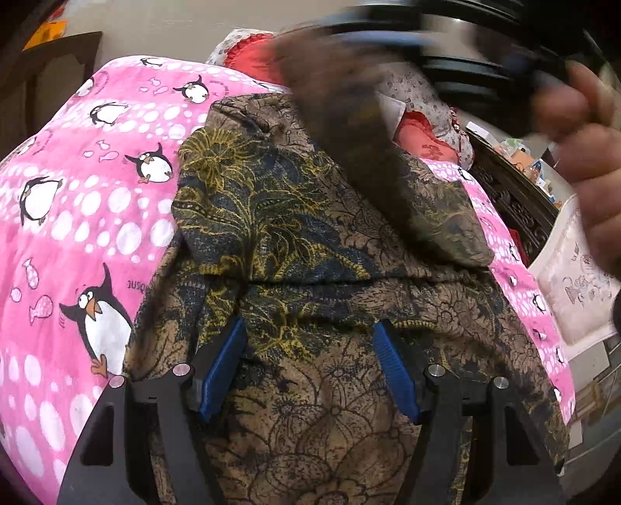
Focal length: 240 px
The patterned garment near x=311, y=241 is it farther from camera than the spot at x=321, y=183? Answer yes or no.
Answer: no
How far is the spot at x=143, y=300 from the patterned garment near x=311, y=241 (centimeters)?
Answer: about 11.4 centimeters
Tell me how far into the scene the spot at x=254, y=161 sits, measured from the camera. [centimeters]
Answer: about 19.2 centimeters
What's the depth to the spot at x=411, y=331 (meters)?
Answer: about 0.143 meters
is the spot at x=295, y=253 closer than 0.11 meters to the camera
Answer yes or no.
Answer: no
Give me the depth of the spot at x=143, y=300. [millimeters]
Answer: about 94 millimeters
